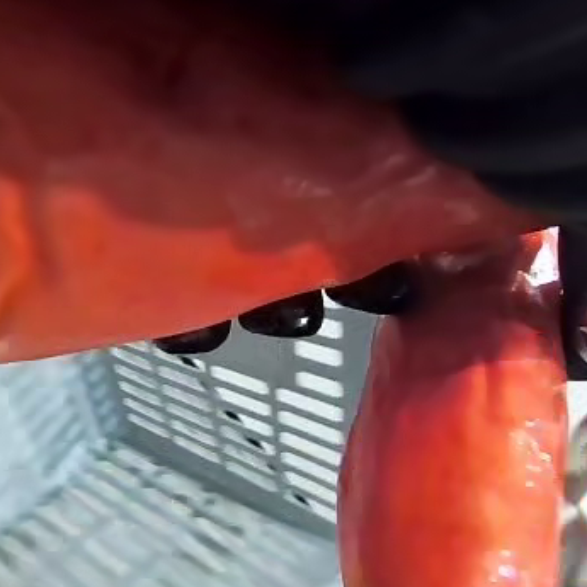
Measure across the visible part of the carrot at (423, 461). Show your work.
Real span ~ 4.1 cm
Edge pixels: (344, 461), (560, 461)
Span in the image = 560 - 344 = 216 px
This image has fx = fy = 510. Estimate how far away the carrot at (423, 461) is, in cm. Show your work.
Depth = focal length * real span / span in the image = 510 * 4.1 / 216 = 9.7 cm
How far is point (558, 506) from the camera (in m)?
0.096
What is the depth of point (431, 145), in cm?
6.1
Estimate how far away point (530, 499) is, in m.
0.092
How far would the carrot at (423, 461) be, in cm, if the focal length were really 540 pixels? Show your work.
Depth = focal length * real span / span in the image = 540 * 4.1 / 216 = 10.2 cm
